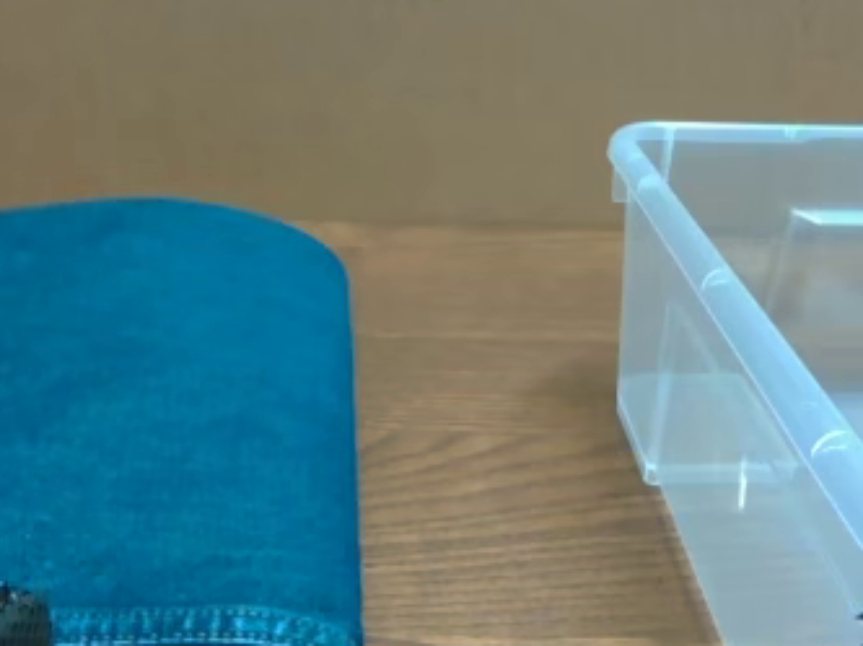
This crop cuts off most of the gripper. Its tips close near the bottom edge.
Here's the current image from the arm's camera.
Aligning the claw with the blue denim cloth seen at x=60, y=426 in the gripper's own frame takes 0.14m left and 0.09m down.
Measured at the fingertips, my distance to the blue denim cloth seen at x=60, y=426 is 0.25m.
